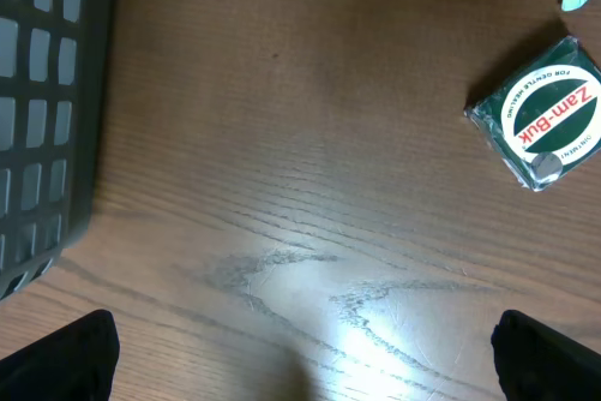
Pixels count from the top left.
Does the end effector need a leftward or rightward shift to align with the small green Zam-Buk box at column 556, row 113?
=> right
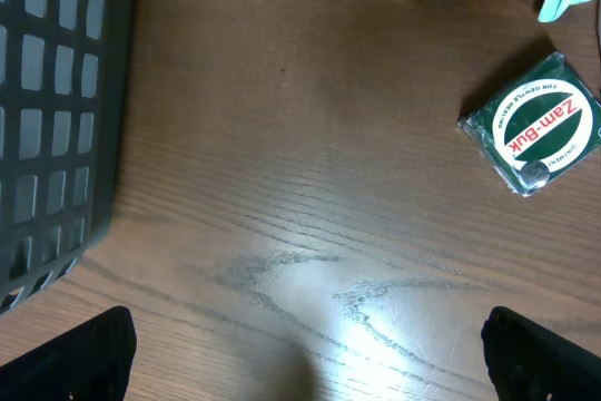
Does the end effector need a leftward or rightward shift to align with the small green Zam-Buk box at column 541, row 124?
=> right
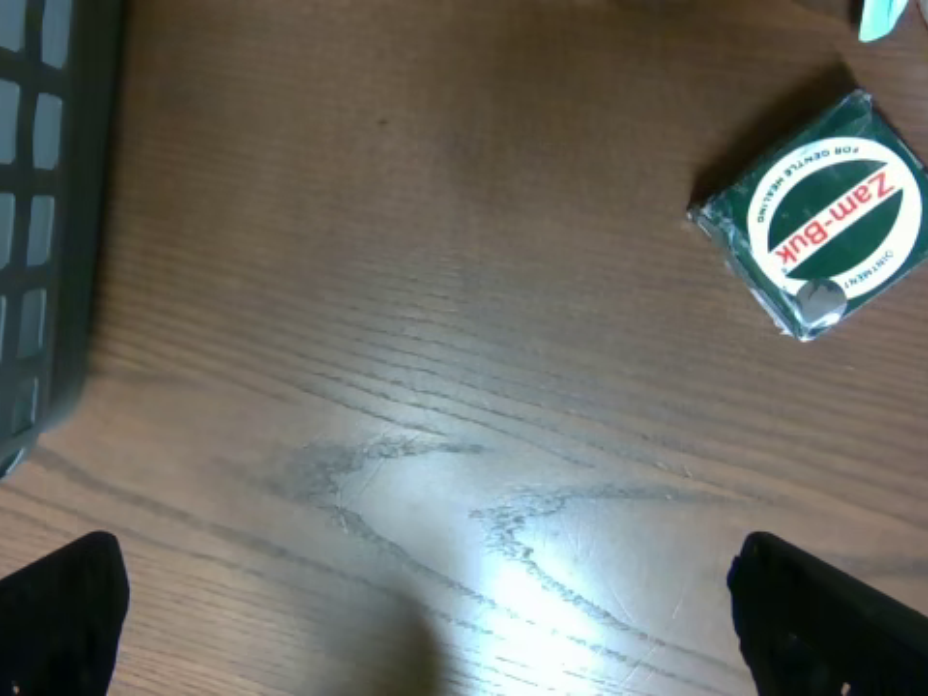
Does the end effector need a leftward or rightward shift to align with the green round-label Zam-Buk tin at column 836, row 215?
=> right
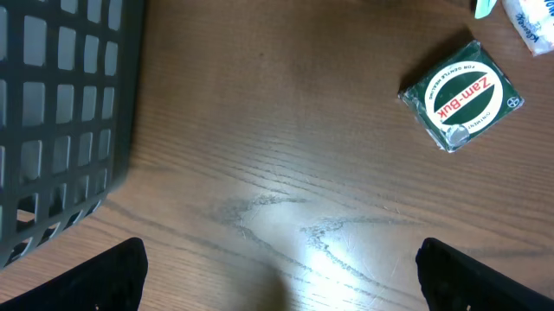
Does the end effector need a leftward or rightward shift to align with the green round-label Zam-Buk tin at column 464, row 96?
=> right
